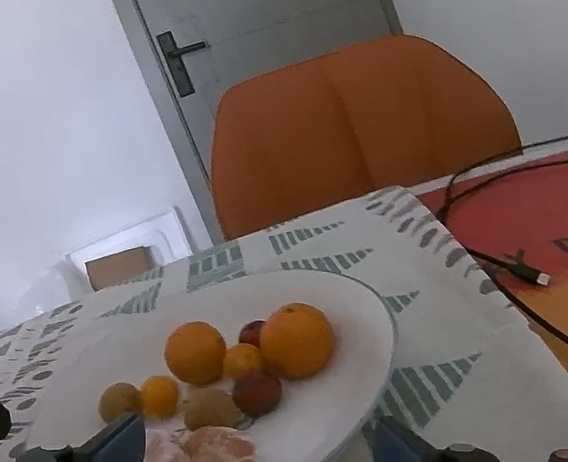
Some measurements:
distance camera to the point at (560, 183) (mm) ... 413
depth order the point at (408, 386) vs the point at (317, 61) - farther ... point at (317, 61)
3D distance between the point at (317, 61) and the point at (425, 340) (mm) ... 643
